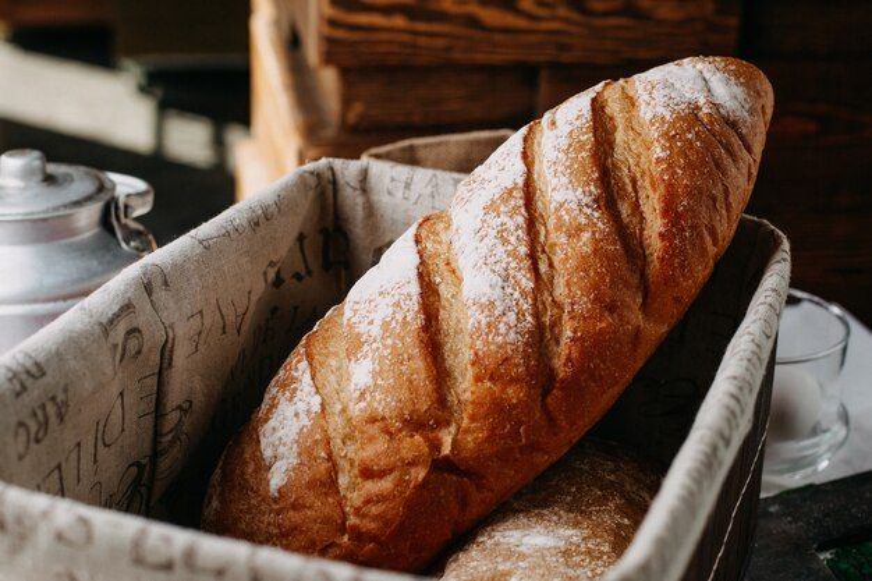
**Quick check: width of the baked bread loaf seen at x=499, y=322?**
Around 98 mm

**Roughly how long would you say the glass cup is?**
Around 84 mm

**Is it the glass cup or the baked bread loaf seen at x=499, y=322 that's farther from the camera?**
The glass cup

